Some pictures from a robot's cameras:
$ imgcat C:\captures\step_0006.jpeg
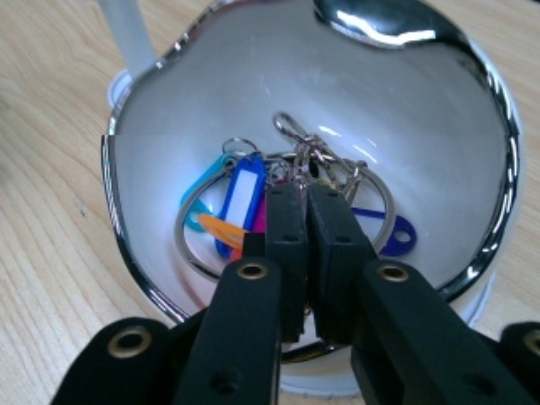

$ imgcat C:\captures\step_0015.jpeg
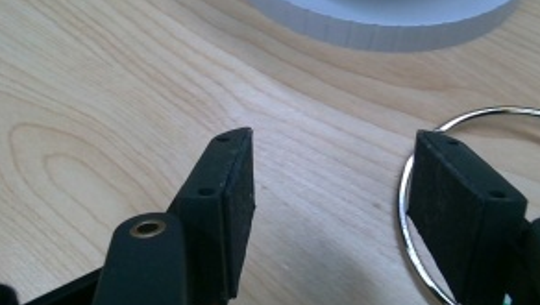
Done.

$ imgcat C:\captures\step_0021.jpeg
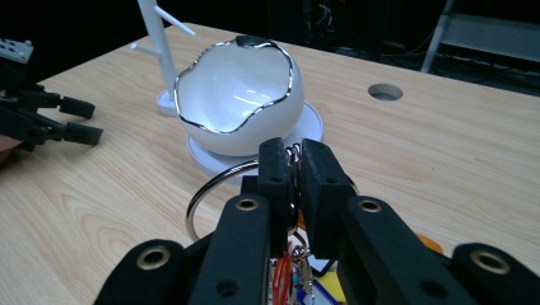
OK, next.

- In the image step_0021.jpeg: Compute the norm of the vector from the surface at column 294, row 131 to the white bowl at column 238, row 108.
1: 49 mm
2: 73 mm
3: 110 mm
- 2
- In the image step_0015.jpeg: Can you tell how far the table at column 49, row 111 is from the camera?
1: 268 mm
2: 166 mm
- 2
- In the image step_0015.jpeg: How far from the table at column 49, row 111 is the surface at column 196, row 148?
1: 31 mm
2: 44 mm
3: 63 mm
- 3
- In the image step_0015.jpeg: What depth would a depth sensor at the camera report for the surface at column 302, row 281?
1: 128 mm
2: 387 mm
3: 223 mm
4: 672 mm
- 1
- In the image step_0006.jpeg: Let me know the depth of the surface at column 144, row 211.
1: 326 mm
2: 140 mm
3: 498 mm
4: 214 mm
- 2
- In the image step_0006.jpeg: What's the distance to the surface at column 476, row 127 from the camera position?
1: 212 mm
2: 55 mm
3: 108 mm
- 3
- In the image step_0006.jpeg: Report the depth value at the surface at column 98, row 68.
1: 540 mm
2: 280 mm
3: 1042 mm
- 2
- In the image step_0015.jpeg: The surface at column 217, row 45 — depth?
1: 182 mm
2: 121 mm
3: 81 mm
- 1
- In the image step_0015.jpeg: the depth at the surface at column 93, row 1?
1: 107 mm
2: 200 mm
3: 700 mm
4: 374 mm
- 2
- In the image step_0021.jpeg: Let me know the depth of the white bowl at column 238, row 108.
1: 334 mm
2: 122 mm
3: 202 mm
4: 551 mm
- 1
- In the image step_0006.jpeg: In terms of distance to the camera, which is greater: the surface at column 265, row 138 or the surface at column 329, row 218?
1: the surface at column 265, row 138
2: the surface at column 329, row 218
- 1
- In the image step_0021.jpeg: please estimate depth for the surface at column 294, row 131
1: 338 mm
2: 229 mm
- 1
